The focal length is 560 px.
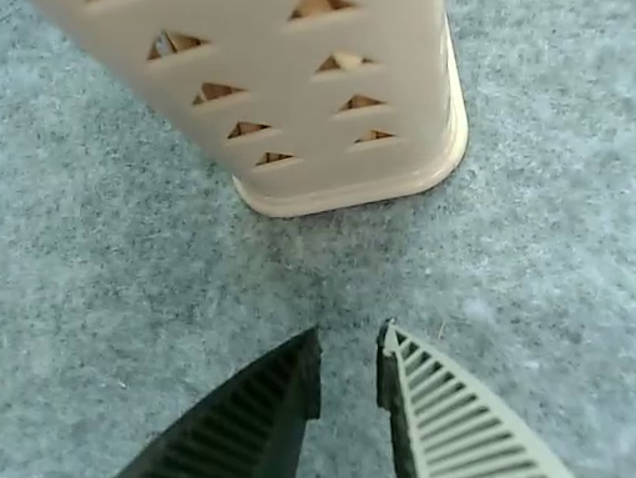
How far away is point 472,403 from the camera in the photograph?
99mm

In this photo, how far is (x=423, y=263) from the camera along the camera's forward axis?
0.503ft

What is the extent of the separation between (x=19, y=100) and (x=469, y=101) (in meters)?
0.16

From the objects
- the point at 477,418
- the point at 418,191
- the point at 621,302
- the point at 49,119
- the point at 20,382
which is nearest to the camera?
the point at 477,418

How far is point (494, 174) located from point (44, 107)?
0.16 meters

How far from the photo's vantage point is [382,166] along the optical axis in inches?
5.88

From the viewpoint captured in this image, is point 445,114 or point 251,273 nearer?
point 445,114

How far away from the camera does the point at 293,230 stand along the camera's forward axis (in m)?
0.17

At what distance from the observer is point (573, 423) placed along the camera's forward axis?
131mm

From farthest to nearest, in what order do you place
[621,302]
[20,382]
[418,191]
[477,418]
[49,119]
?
[49,119] → [20,382] → [418,191] → [621,302] → [477,418]

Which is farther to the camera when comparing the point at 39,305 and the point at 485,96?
the point at 39,305

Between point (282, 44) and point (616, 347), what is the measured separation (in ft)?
0.34

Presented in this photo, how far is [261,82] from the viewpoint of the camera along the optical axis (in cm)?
11.1

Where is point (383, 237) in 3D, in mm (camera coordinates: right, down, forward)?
(19, 0, 159)

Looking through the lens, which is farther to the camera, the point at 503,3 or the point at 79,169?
the point at 79,169

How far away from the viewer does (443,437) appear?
9.1 cm

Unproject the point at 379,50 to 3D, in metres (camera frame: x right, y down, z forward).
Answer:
(0.012, -0.035, 0.106)

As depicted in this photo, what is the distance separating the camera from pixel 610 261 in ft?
0.46

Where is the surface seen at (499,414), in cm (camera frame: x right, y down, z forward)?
(3.2, 3.1, 9.6)

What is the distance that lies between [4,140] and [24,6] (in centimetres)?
5.9

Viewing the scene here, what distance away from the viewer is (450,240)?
0.15m

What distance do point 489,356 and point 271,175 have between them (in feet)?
0.24
